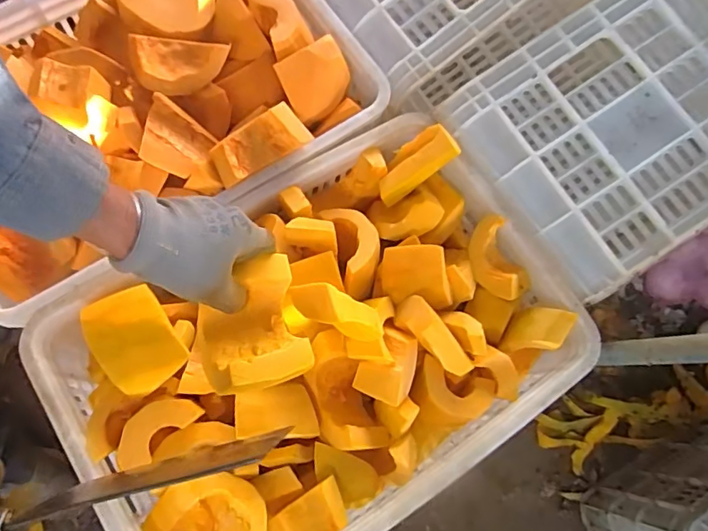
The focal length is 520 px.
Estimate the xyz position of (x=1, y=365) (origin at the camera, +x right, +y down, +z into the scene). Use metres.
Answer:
(-0.655, 0.186, 0.936)

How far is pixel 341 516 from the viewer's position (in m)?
0.501

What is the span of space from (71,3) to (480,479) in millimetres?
1017

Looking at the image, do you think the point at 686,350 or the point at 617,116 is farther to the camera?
the point at 617,116

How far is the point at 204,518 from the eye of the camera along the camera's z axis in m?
0.507

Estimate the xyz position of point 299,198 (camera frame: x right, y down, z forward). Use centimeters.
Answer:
(-6.1, -7.5, 57.6)

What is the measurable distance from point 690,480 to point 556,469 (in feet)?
0.724

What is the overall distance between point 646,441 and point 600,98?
71.6 centimetres

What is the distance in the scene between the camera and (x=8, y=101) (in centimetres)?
30.3

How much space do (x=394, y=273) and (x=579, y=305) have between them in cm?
20.8

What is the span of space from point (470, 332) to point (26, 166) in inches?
16.47

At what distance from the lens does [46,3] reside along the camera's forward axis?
2.044 ft

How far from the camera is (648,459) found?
3.257 ft

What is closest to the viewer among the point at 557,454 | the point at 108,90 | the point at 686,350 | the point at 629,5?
the point at 686,350

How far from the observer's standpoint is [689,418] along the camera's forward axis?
101.7 centimetres

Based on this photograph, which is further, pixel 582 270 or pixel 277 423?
pixel 582 270

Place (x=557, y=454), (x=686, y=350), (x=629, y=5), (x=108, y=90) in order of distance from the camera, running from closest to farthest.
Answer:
(x=686, y=350) < (x=108, y=90) < (x=629, y=5) < (x=557, y=454)

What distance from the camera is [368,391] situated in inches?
20.91

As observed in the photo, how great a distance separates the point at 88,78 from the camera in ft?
1.861

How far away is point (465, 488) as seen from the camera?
0.996m

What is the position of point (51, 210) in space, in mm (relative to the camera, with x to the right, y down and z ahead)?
(-194, -35, 324)

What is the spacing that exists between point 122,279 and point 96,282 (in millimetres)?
25

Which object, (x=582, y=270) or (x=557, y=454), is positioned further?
(x=557, y=454)
